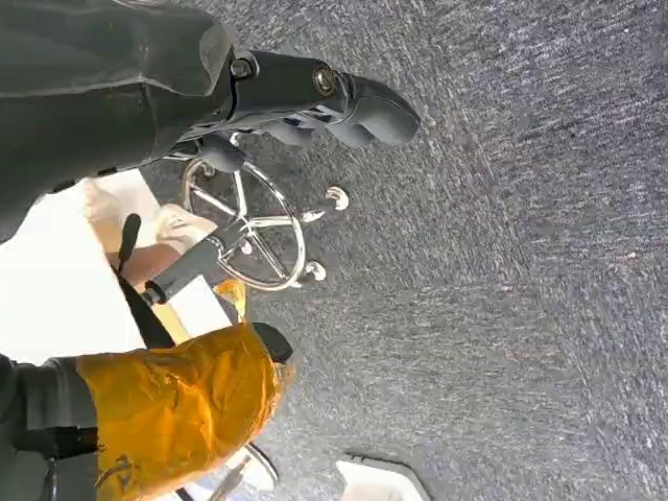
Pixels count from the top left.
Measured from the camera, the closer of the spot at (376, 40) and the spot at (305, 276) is the spot at (376, 40).
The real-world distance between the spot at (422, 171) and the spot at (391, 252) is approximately 17.7 cm.
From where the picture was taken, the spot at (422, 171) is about 73.7 cm away.
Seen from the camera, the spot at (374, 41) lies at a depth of 66.6 cm.
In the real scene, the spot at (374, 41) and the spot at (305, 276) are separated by 51.4 cm, point to point.
